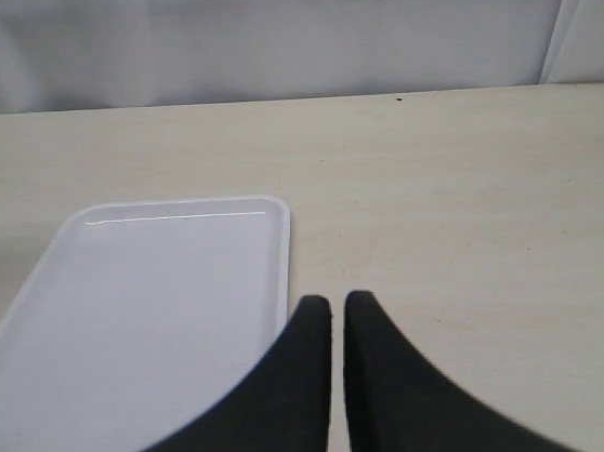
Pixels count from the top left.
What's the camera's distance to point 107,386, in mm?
approximately 348mm
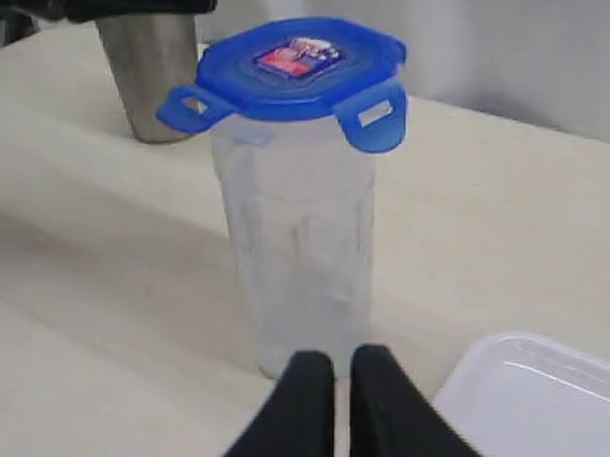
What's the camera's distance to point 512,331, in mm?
approximately 414mm
